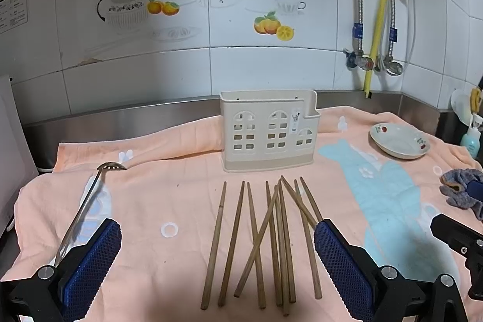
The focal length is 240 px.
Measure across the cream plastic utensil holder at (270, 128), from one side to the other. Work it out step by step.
Real size ≈ 15.7 cm
Edges: (269, 90), (272, 169)
Apparent size = √((272 − 269)² + (169 − 90)²) = 79 px
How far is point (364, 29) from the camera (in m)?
0.504
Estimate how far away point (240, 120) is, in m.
0.413
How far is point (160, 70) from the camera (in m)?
0.478
